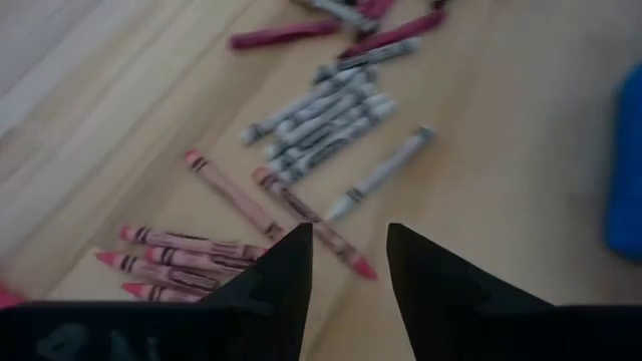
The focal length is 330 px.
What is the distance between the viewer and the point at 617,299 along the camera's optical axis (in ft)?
0.599

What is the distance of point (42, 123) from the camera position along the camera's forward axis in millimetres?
206

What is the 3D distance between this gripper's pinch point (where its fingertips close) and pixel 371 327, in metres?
0.088

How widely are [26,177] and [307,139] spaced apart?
0.171 meters

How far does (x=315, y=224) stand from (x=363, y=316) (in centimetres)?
5.7

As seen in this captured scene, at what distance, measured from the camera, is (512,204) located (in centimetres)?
19.9

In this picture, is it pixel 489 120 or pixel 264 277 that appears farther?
pixel 489 120

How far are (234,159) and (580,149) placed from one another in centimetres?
22.6

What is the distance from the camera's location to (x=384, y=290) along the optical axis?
18.0 centimetres

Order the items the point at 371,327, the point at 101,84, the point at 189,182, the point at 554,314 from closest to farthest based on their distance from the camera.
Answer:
the point at 554,314 → the point at 371,327 → the point at 189,182 → the point at 101,84

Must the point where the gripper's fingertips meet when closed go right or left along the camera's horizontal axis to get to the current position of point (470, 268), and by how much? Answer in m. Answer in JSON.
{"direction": "right", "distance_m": 0.023}

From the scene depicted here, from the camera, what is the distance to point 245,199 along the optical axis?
0.194m

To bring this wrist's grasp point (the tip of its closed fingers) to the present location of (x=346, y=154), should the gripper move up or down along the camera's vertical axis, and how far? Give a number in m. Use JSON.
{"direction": "up", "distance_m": 0.037}

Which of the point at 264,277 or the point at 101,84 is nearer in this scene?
the point at 264,277

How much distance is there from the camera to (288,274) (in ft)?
0.225

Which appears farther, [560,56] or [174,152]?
[560,56]

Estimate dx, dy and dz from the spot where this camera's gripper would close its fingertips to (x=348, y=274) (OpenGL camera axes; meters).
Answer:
(0.004, -0.032, -0.072)

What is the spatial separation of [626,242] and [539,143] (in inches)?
2.88

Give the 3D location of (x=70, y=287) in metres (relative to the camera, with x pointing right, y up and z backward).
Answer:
(-0.137, -0.057, -0.174)

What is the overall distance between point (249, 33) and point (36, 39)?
5.91 inches

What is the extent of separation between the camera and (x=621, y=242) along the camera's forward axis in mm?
176

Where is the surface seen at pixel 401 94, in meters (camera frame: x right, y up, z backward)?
(0.054, 0.060, -0.222)

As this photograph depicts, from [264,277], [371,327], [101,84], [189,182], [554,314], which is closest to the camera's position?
[554,314]

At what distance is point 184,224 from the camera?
0.188 meters

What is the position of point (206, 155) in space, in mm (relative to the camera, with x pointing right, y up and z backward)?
(-73, 17, -203)

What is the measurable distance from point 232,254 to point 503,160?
0.177 metres

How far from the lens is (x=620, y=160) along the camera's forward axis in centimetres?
19.8
